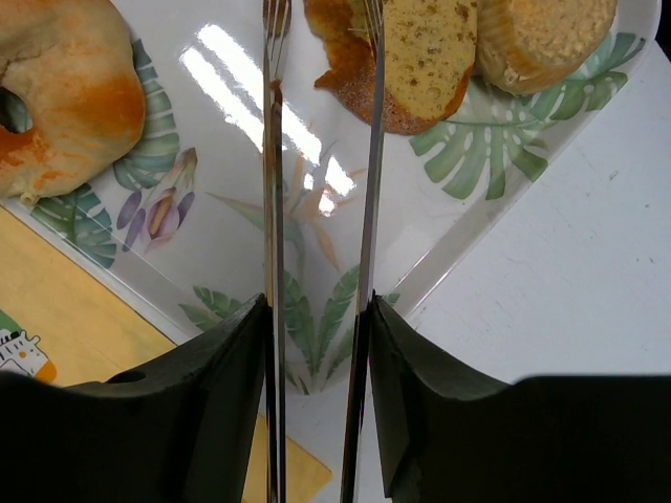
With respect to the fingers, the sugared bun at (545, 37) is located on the right.
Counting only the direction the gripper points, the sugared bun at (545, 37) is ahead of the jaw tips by 11.0 cm.
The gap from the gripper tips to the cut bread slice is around 12.5 cm.
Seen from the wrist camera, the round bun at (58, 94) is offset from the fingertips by 10.6 cm left.
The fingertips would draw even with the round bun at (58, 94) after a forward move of 7.2 cm.
